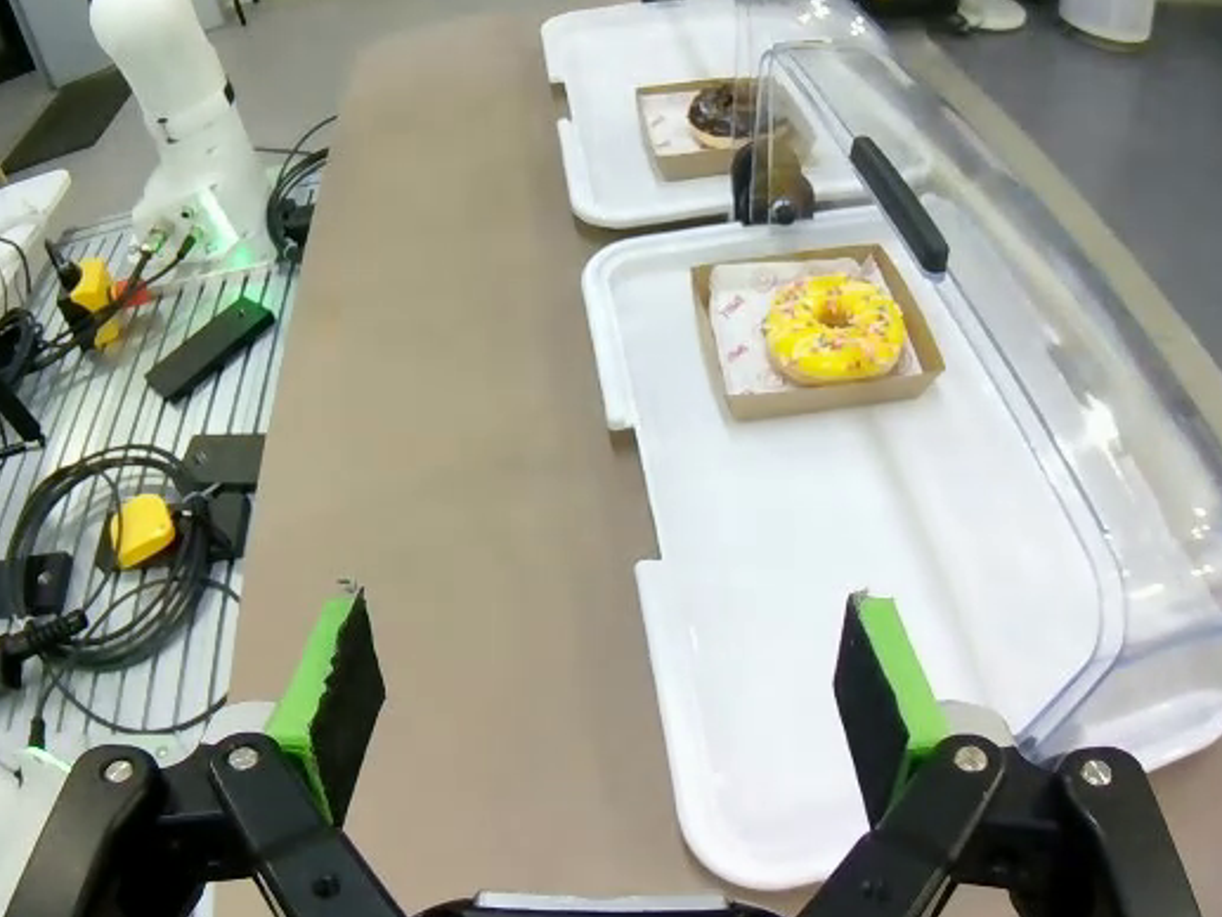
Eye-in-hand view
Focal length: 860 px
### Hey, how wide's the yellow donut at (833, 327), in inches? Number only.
3.6

